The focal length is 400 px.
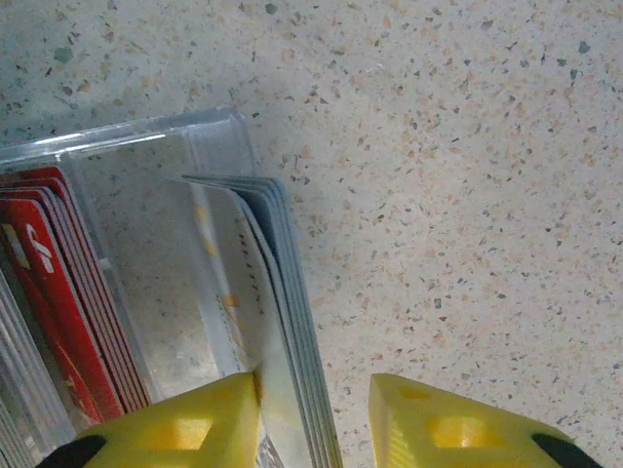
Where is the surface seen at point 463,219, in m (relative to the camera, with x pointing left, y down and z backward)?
(-0.058, -0.006, -0.154)

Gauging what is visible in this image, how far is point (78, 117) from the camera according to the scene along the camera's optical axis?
0.123m

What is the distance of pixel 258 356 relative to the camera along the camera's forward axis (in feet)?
0.278

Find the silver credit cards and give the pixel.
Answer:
(241, 280)

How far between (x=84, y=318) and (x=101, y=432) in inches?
1.25

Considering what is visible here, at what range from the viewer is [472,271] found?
6.32 inches

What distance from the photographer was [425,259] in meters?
0.156

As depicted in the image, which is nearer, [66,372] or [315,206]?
[66,372]

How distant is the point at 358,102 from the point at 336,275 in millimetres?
62

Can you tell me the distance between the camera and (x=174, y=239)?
137mm

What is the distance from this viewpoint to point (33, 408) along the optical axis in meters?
0.099

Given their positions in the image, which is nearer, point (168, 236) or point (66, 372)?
point (66, 372)

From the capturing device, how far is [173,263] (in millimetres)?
139

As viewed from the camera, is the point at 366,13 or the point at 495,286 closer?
the point at 366,13

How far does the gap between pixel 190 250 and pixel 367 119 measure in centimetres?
7.5

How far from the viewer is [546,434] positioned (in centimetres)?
6.2

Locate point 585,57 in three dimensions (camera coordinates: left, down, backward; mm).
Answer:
(-98, -63, -144)

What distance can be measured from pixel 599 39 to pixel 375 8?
0.273 ft
